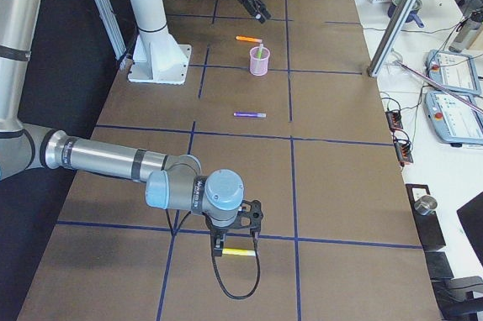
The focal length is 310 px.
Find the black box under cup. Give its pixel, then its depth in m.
(429, 228), 1.065 m
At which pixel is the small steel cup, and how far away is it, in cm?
(424, 206), 107.6 cm
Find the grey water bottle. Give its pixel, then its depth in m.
(462, 36), 1.617 m
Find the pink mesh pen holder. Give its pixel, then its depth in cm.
(258, 61), 140.8 cm
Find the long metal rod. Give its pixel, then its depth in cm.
(410, 70), 158.7 cm
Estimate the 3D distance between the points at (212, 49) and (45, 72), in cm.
76.6
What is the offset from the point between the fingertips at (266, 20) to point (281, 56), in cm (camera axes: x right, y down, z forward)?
10.1, 7.7, 25.2
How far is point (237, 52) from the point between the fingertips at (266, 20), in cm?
30.0
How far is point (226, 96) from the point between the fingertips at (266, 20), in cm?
35.0
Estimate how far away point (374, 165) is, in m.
1.16
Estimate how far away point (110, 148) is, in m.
0.74
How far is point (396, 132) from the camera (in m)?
1.37
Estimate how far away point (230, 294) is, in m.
0.91
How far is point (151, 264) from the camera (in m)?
0.96
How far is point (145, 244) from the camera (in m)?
1.00
